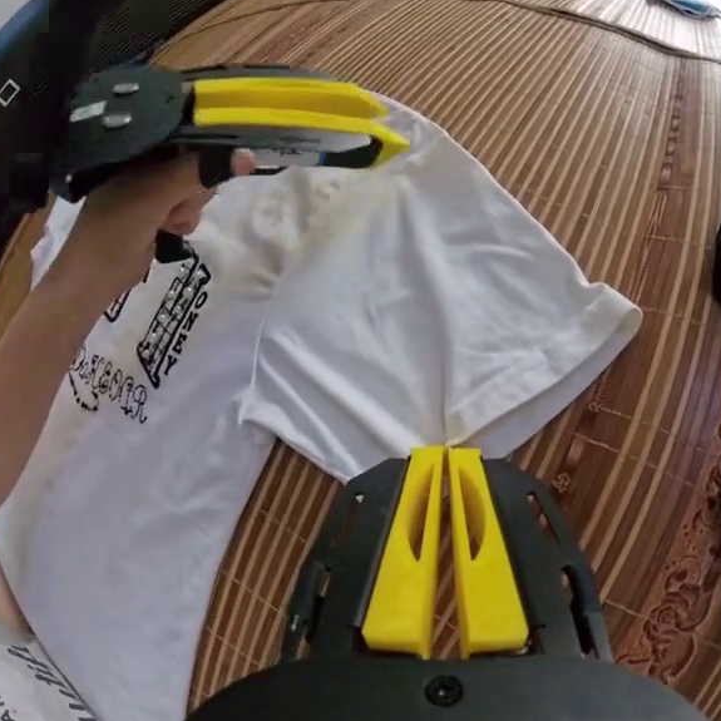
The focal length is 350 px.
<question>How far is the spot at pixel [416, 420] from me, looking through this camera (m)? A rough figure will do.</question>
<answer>0.23 metres</answer>
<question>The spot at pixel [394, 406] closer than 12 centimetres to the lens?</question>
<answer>no</answer>
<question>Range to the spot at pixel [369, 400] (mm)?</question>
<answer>243 millimetres</answer>
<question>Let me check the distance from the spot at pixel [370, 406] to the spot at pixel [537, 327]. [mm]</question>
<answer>129 millimetres</answer>
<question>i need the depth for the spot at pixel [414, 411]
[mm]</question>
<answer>229 millimetres</answer>
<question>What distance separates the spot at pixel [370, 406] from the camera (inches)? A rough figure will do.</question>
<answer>9 inches</answer>
